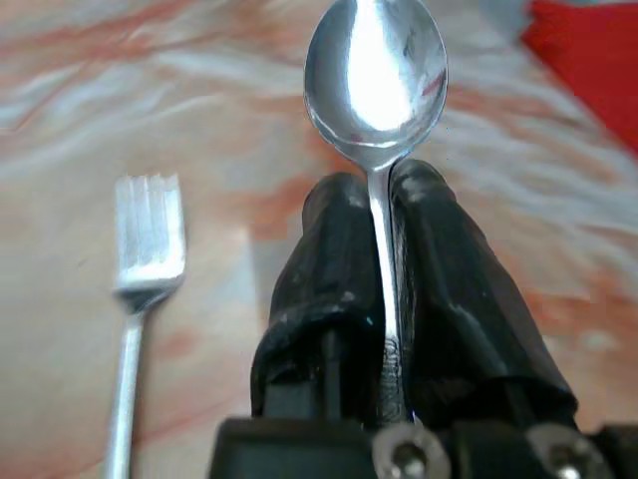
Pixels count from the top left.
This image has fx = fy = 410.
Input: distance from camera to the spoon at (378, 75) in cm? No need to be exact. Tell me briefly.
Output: It's roughly 11 cm from the lens.
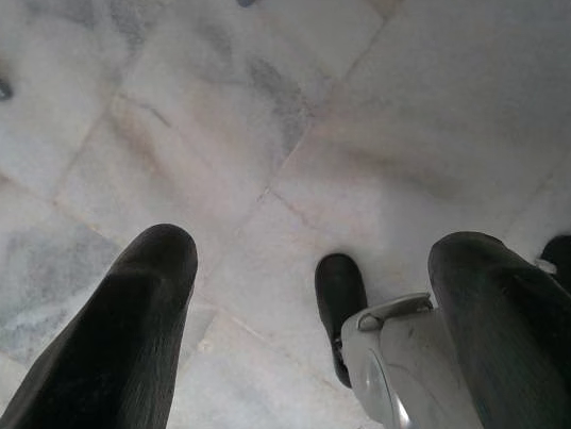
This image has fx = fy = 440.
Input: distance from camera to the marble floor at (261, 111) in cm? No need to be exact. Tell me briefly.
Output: It's roughly 63 cm from the lens.
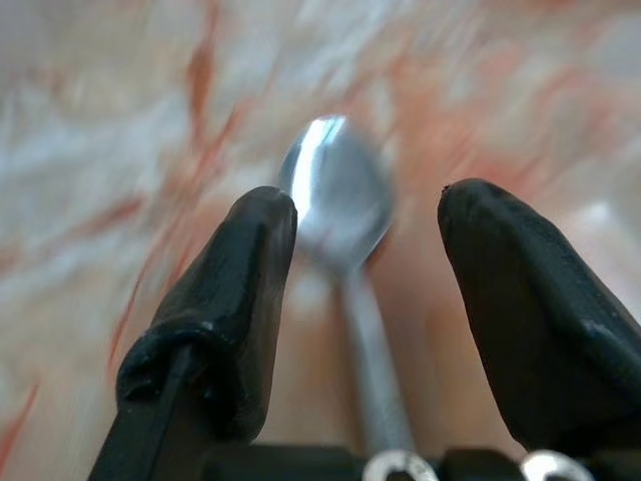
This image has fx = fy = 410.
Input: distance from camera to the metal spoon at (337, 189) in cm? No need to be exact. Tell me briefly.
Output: It's roughly 14 cm from the lens.
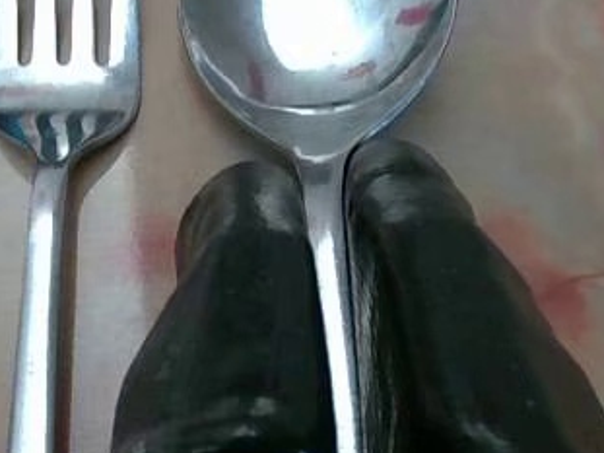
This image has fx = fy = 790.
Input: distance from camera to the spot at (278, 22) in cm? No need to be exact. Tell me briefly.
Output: It's roughly 12 cm from the lens.
